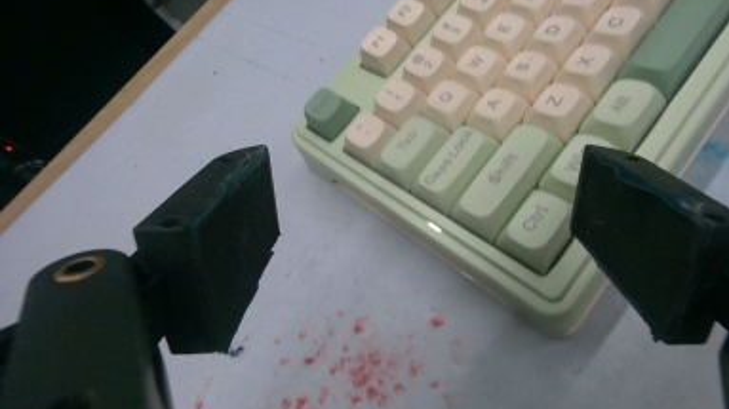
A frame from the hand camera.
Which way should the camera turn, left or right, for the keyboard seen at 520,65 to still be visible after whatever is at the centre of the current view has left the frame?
Right.

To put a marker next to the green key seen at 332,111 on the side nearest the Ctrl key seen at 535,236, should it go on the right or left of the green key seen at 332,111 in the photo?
Right.

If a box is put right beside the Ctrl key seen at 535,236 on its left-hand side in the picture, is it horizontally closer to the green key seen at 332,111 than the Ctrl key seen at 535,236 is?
Yes.

